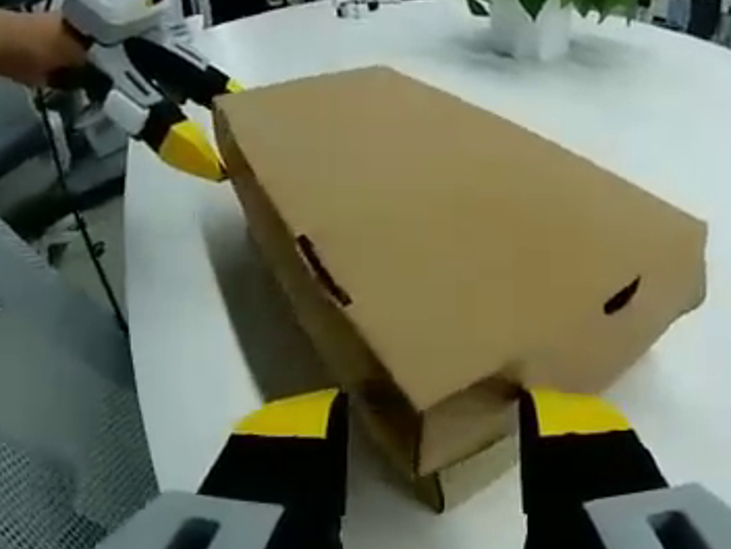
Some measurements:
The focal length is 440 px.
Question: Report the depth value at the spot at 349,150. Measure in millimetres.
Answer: 205 millimetres

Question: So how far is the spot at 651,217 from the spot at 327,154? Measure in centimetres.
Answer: 14.8 centimetres

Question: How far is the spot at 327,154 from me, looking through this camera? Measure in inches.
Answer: 8.1 inches

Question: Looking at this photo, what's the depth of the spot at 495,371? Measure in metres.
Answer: 0.104 metres

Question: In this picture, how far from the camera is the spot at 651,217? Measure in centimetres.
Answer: 14.4 centimetres

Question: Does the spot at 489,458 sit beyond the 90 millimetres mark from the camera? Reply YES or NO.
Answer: YES

